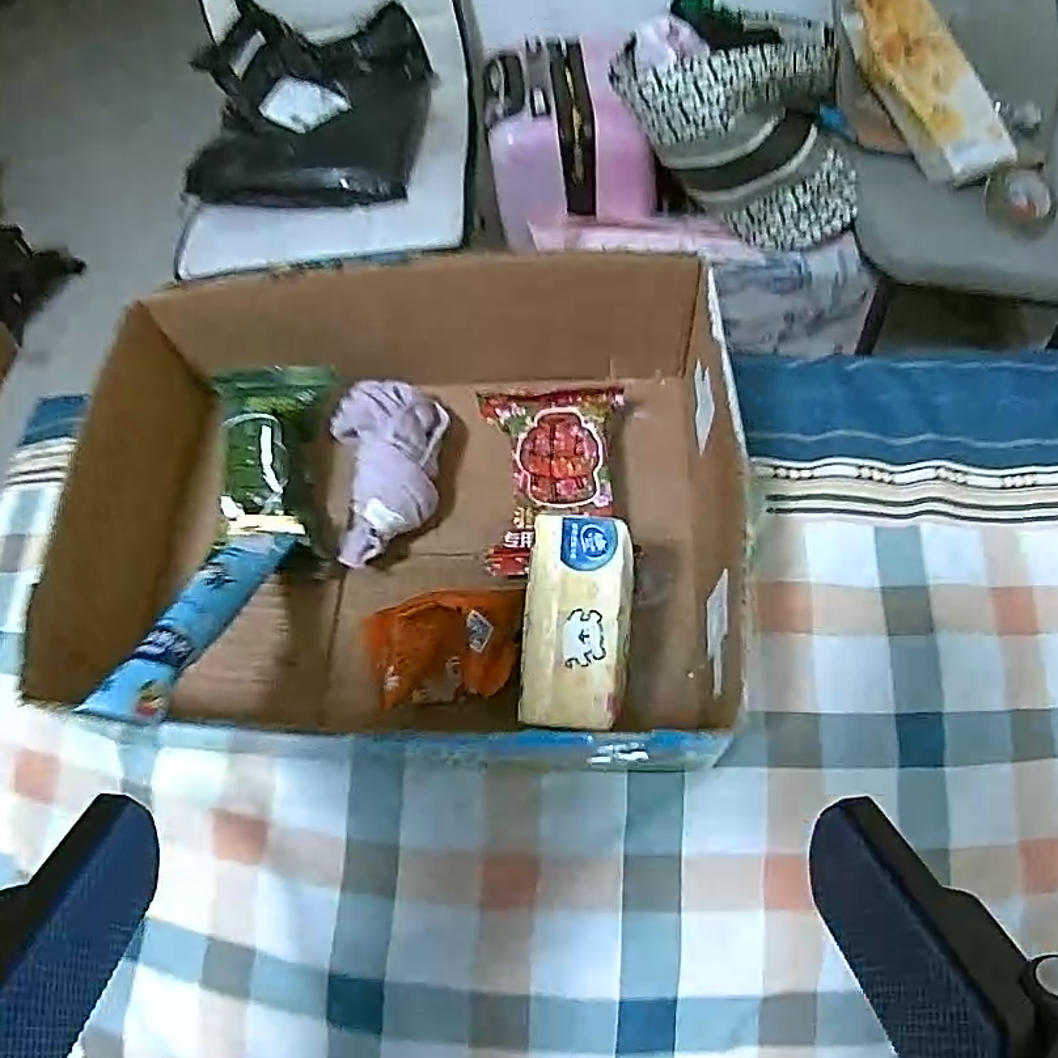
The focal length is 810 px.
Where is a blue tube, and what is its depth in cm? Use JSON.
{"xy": [185, 622], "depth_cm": 35.0}
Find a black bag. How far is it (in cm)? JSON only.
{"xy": [317, 118], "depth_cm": 103.4}
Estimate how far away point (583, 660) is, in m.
0.350
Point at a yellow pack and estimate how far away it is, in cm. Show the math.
Position in the image: (575, 622)
Edges: (525, 619), (629, 625)
Size in the image = sqrt((629 - 525)^2 + (625 - 619)^2) = 104 px
True size: about 4.6 cm
Distance = focal length * true size / size in the image = 810 * 4.6 / 104 = 35.8 cm
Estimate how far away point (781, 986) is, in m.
0.341
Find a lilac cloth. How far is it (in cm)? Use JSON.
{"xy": [394, 458], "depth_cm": 44.3}
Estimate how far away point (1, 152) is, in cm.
213.8
